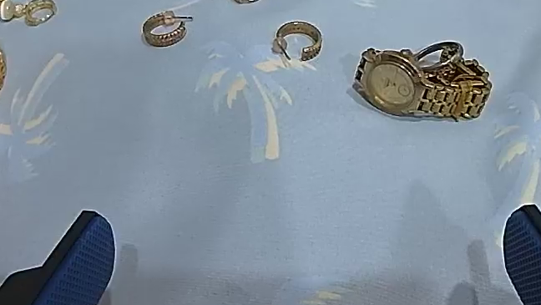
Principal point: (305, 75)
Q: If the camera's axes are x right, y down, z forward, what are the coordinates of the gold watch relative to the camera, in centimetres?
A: (2.9, 0.2, 17.2)
